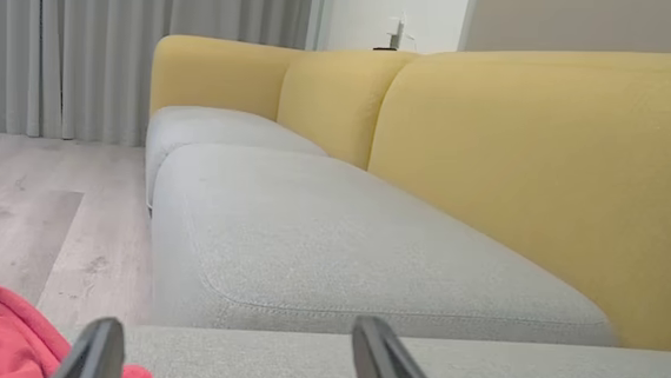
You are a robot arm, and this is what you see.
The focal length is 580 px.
Operator: How far apart, point to point, are the surface at (224, 183) and the surface at (384, 2)?
Robot: 70.3 in
Operator: For the surface at (1, 44) and the surface at (479, 286), whose distance to the camera is larger?
Robot: The surface at (1, 44)
Operator: Give the depth of the surface at (605, 193) relative to the camera.
Robot: 35.9 in
Operator: Is the distance from the camera to the surface at (224, 183) greater than the distance to the surface at (173, 358)? Yes or no?
Robot: Yes
Operator: Let me know the depth of the surface at (384, 2).
Robot: 103.8 in
